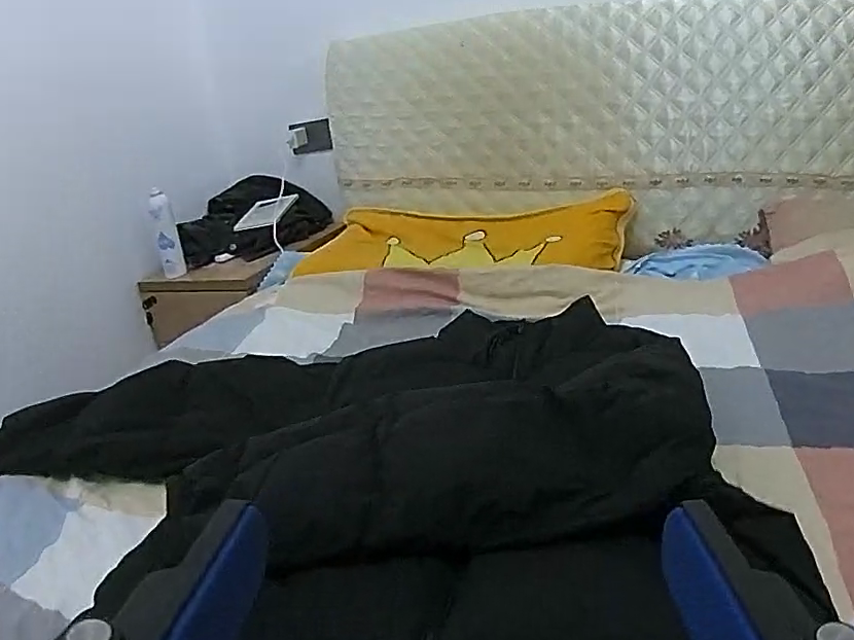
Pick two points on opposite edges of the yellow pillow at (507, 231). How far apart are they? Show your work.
True size ≈ 58.8 cm
Endpoints: (337, 235), (625, 229)
Apparent size = √((625 − 337)² + (235 − 229)²) = 288 px
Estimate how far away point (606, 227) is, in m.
1.14
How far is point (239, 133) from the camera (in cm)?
168.7
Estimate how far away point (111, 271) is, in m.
1.41
